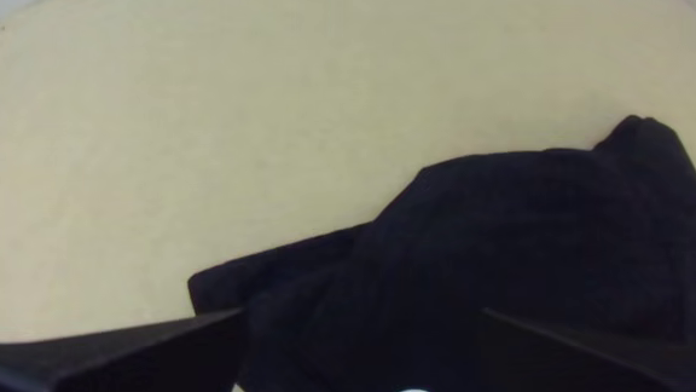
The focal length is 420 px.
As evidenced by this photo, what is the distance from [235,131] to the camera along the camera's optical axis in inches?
10.13

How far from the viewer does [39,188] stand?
24.0cm

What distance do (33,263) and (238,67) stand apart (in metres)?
0.20

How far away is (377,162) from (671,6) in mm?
456

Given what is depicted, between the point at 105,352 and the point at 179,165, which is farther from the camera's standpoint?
the point at 179,165

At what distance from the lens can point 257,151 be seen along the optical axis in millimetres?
250

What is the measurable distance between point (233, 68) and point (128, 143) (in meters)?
0.09

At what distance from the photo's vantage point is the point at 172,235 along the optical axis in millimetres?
225

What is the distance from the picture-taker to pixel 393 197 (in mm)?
236

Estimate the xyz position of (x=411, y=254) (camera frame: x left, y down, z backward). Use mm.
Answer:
(-32, 29, -205)

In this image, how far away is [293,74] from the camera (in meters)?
0.28

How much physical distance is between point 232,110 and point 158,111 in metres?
0.06

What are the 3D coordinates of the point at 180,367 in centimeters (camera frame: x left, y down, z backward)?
(3.3, 3.3, -7.2)

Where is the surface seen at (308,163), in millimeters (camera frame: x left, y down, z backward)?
(23, -19, -246)

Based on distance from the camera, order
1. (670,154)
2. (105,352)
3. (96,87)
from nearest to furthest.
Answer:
(105,352) < (670,154) < (96,87)

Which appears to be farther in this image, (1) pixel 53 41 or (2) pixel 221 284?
(1) pixel 53 41

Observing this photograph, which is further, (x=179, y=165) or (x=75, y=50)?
(x=75, y=50)

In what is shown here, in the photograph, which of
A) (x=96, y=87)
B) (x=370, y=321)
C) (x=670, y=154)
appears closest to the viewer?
(x=370, y=321)

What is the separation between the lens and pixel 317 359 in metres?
0.19

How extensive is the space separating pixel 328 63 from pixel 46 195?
0.728 ft

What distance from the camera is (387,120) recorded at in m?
0.26

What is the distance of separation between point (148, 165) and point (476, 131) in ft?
0.70

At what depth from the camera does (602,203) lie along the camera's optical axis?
0.22 meters
